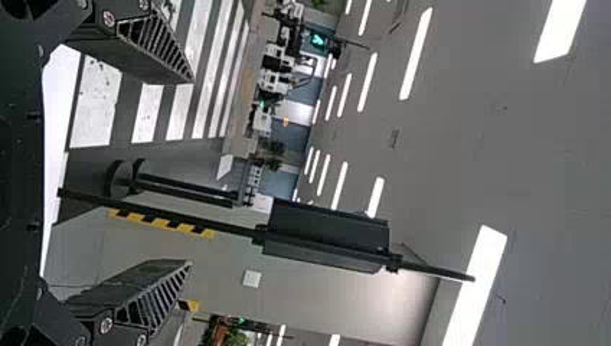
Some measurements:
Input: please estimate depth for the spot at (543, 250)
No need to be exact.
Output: 169 cm.
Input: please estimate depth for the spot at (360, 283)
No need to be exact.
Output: 245 cm.
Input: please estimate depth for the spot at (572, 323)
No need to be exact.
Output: 147 cm.
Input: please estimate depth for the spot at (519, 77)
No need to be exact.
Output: 218 cm.
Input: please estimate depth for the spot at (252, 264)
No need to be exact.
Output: 235 cm.
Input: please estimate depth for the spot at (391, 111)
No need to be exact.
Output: 453 cm.
